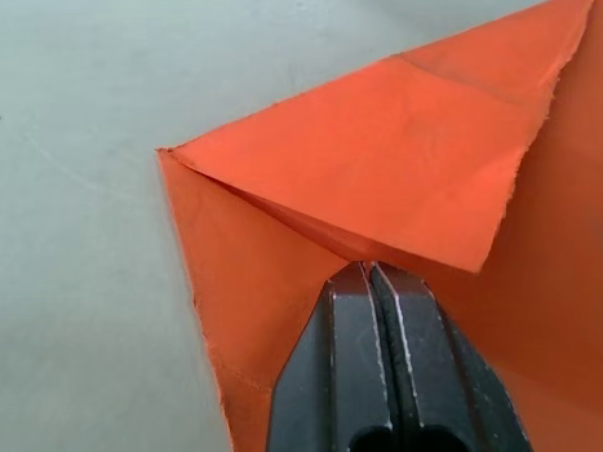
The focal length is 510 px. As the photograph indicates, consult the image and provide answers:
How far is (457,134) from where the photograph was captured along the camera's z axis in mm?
103

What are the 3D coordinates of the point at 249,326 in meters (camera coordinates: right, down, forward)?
(-0.009, 0.018, 0.092)

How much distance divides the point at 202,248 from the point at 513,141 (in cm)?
6.5

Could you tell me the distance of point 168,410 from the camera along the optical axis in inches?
3.46

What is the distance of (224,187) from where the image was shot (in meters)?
0.107

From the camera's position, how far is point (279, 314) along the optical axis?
93 millimetres

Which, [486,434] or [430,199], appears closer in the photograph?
[486,434]

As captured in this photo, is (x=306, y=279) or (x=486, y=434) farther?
(x=306, y=279)

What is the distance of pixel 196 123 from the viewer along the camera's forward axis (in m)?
0.131

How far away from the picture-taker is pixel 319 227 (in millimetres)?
104

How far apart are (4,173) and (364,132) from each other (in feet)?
0.258

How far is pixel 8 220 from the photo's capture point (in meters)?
0.107

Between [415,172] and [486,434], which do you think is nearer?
[486,434]

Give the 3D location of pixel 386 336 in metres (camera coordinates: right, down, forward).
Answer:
(0.011, 0.015, 0.067)

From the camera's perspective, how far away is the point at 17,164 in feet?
0.380

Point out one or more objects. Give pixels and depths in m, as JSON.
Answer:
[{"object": "paper", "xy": [457, 195], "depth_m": 0.099}]

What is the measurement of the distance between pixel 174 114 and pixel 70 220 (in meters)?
0.039
